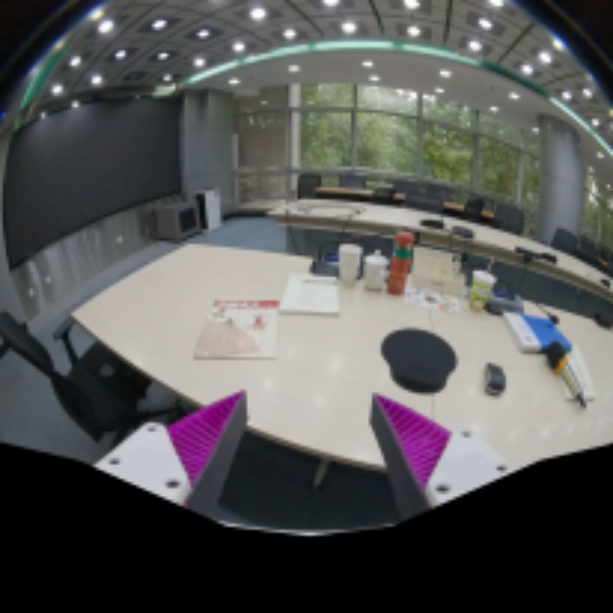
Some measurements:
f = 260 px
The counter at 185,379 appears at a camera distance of 0.548 metres.
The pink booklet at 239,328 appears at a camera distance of 0.718 metres.
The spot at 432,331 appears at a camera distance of 0.708 metres.
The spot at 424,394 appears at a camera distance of 0.512 metres.
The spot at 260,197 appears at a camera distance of 5.495 metres.
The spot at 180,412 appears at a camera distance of 1.255 metres.
